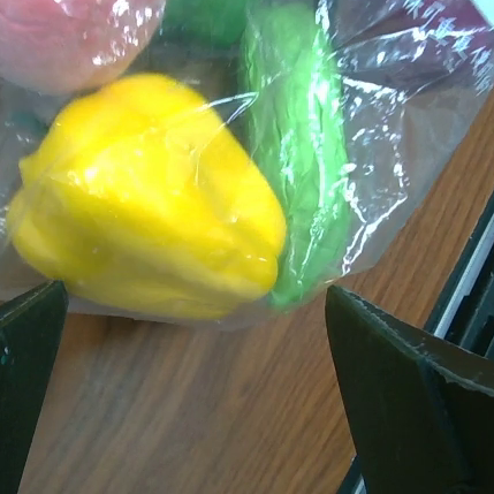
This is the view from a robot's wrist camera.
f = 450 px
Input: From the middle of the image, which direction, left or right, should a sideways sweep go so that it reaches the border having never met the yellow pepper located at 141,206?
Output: right
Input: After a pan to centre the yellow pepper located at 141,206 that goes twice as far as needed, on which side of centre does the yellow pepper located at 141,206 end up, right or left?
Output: right
